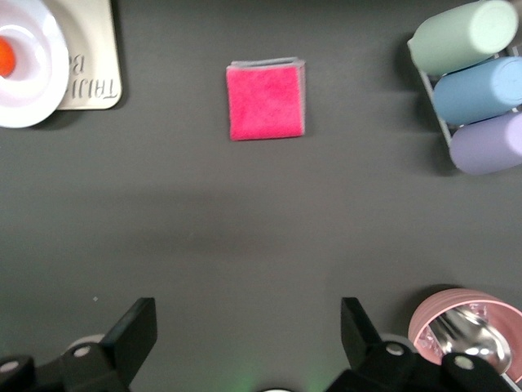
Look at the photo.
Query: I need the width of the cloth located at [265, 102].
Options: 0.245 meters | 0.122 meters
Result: 0.122 meters
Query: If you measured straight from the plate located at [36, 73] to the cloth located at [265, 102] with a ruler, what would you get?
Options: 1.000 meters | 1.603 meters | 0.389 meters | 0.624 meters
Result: 0.389 meters
